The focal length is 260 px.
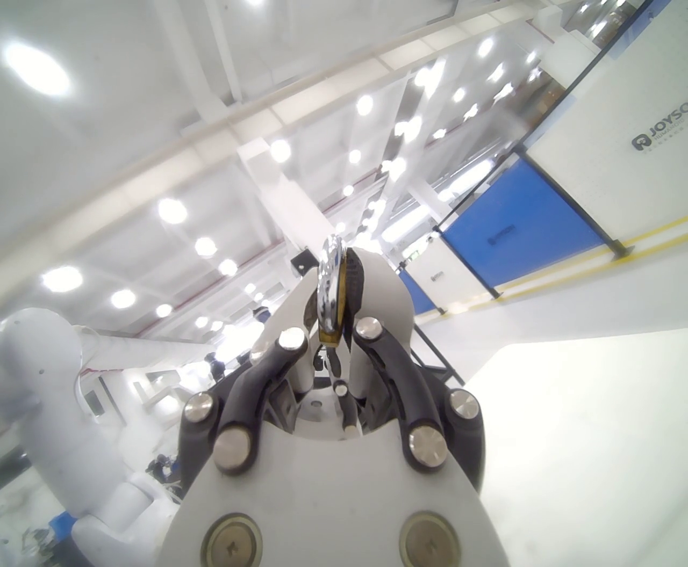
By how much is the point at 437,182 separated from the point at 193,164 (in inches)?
191.83

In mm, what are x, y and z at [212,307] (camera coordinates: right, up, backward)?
(-2708, -756, -5566)

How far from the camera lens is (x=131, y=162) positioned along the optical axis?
2.474 meters

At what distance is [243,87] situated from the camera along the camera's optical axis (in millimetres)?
2527

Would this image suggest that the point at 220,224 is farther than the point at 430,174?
No

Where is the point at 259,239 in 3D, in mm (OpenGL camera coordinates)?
(-1415, 595, -4671)

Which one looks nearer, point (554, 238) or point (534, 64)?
point (554, 238)

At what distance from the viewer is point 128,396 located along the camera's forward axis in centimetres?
465.6

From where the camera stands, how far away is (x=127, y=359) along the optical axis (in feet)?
14.769

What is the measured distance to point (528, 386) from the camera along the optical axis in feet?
1.440

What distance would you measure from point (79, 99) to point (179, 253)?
2231 millimetres

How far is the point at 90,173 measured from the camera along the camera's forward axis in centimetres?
229.6

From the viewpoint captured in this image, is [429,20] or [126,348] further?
[126,348]

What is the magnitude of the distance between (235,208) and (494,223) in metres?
3.268

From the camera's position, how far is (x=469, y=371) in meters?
2.099

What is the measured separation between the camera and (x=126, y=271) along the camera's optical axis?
11.069ft

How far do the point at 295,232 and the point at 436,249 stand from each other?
1785 millimetres
